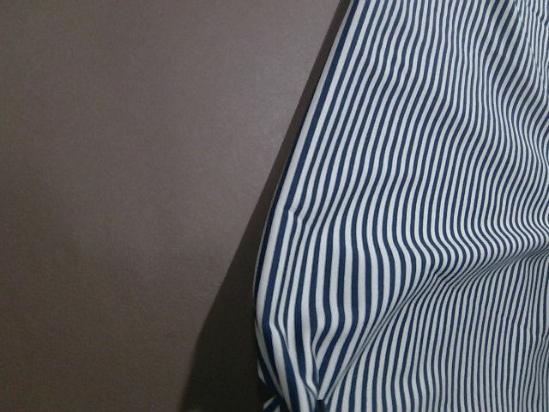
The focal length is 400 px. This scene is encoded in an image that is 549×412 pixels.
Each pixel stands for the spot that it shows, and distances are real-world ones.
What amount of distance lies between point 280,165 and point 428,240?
0.307 feet

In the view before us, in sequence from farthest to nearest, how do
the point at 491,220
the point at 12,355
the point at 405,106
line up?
1. the point at 491,220
2. the point at 405,106
3. the point at 12,355

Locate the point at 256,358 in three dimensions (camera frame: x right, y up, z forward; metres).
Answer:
(-0.008, -0.063, 0.167)

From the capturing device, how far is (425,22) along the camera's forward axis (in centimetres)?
24.4

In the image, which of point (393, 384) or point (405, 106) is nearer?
point (393, 384)

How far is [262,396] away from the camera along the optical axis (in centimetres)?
16.5

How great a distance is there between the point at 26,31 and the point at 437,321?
0.226 m

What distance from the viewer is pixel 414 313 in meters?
0.206

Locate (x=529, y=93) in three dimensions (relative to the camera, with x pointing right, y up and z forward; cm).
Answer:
(18.4, 8.3, 28.7)

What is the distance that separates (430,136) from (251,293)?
14.6 cm

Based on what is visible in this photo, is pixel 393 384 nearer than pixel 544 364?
Yes

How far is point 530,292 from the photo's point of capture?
10.53 inches

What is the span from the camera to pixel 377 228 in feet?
0.660

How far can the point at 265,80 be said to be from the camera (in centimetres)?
18.6

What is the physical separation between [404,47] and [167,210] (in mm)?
168

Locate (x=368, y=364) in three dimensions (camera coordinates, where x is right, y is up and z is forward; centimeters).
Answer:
(4.4, -7.3, 18.7)

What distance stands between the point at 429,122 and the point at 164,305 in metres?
0.182

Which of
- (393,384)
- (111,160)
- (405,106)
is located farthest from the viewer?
(405,106)

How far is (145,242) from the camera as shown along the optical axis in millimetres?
150

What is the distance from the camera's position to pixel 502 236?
0.814 ft

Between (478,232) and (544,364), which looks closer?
(478,232)

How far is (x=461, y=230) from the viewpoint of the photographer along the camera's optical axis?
233mm
